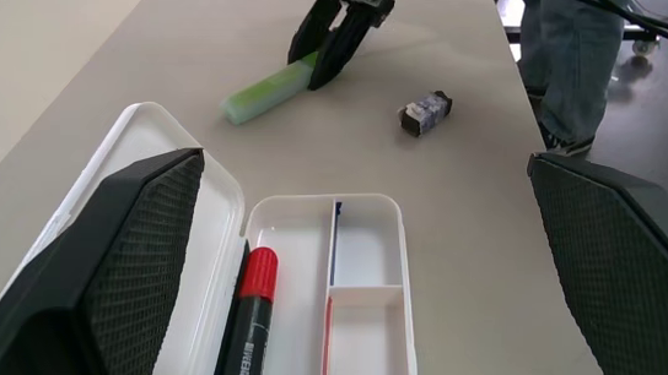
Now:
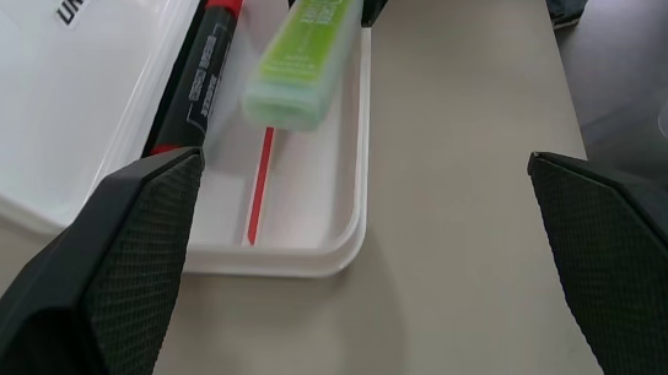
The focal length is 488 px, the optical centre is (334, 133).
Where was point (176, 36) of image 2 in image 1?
[211, 348]
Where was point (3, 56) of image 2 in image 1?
out of view
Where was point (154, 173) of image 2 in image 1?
on the gripper
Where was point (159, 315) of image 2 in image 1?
on the gripper
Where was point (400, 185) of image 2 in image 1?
out of view
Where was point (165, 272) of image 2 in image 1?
on the gripper
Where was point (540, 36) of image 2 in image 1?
hidden
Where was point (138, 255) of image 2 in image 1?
on the gripper
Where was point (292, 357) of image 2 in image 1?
out of view
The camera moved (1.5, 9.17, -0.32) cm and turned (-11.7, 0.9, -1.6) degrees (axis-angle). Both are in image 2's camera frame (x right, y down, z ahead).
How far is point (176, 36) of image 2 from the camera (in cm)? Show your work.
Match in image 1: (211, 348)
Lens distortion: small
Corrected for the turn = (211, 348) rotated by (11.7, -0.9, 1.6) degrees = (207, 235)
Disparity in y = 235 - 36 = 199 px
Pixels from centre = 235 - 133 = 102 px
Depth = (focal length × move down - pixels from centre × move ahead) / disparity = (488 × 9.17 - 102 × (-0.32)) / 199 = (4474.96 - (-32.64)) / 199 = 4507.6 / 199 = 22.7 cm
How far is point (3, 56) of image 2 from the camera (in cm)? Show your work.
Match in image 1: out of view, so can't triangulate
Estimated depth ≈ 15.3 cm
